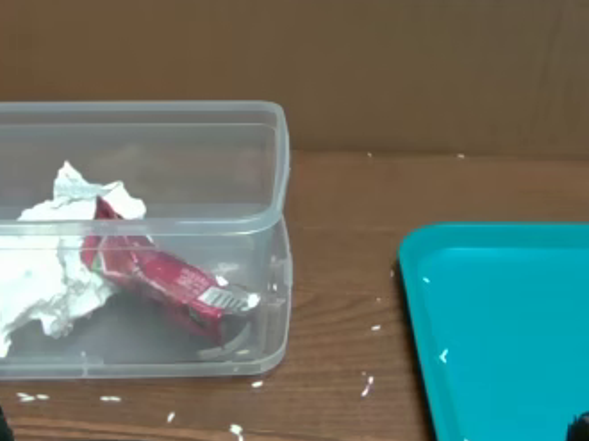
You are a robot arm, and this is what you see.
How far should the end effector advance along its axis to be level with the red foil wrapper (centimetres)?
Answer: 18.9
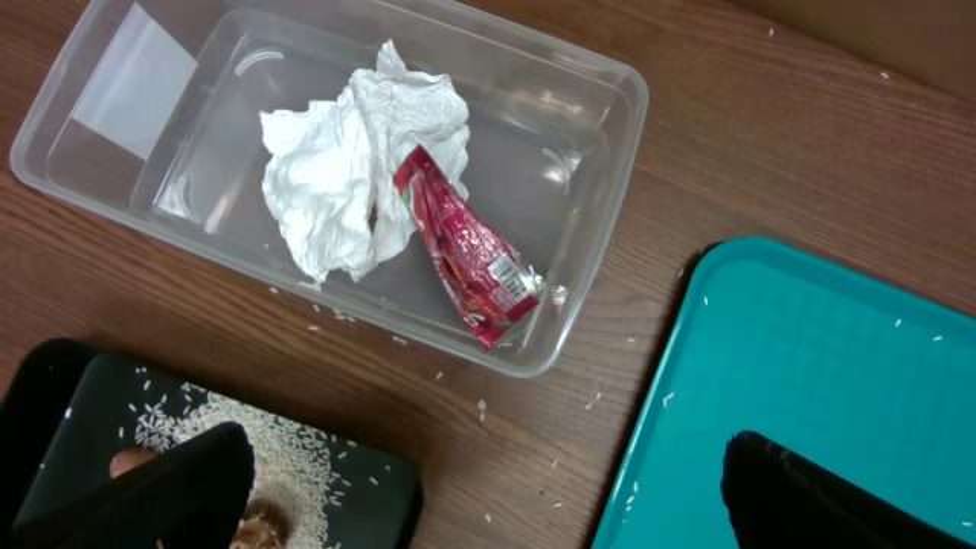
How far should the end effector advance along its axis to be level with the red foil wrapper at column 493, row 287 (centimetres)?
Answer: 23.4
